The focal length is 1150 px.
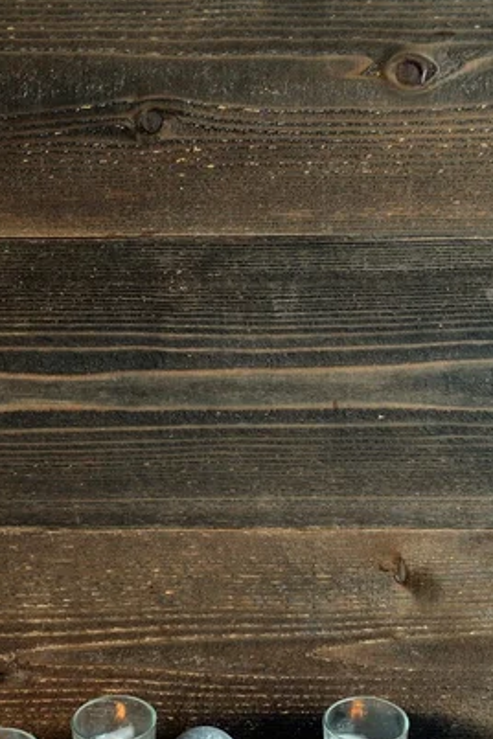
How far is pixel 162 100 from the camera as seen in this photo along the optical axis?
3.13ft

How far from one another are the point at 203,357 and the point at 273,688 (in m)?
0.31

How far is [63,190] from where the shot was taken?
0.97 m

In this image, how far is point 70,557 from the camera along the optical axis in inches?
40.5

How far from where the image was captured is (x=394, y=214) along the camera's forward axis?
97cm

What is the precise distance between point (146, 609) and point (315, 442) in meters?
0.22

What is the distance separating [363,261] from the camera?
976 mm

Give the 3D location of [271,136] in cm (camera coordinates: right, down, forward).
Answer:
(2, -19, 96)

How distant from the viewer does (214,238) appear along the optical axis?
0.98 m

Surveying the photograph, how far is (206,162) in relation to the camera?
964 mm

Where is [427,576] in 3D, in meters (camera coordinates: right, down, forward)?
(0.16, 0.18, 1.02)

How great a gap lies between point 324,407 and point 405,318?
103 mm

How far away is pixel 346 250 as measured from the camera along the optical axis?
3.20 feet

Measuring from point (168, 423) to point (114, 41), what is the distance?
0.32 metres

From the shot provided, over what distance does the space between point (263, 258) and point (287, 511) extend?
0.74 ft

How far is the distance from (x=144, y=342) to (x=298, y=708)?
14.5 inches

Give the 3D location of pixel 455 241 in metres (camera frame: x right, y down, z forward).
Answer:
(0.18, -0.11, 0.97)

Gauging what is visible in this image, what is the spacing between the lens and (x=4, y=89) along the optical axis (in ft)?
3.14
